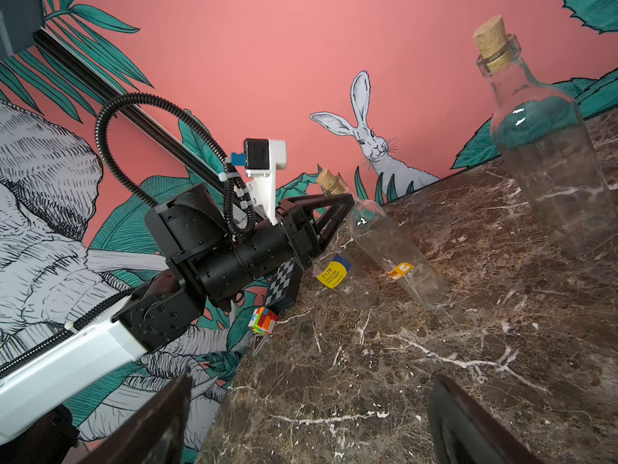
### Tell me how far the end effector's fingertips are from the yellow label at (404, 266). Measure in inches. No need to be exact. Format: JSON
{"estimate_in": 13}

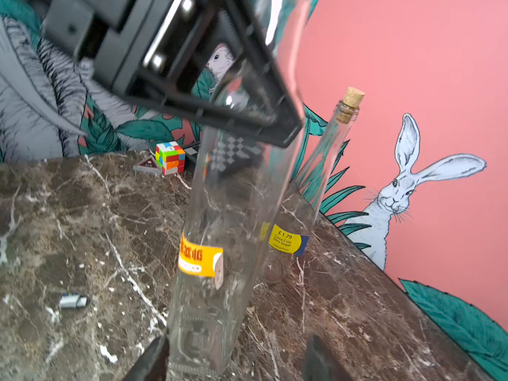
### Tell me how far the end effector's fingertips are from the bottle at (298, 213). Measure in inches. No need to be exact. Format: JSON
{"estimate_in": 12}

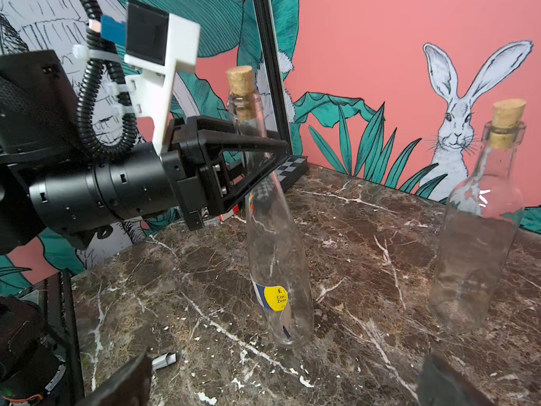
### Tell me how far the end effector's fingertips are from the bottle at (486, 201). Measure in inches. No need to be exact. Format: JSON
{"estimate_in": 10}

